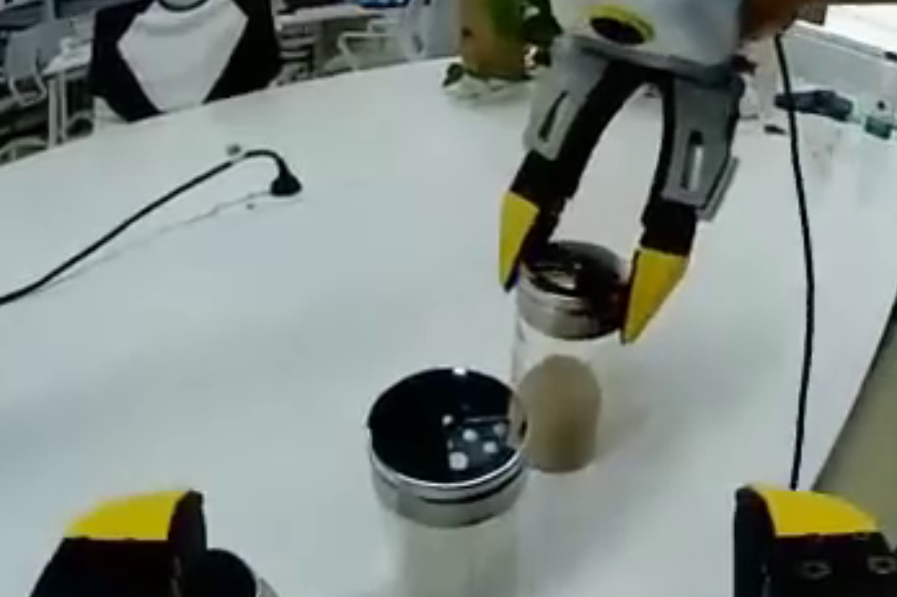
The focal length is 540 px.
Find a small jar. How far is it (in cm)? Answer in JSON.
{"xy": [569, 295], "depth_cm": 24.4}
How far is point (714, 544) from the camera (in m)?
0.245
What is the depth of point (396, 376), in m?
0.363
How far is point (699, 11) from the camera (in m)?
0.179
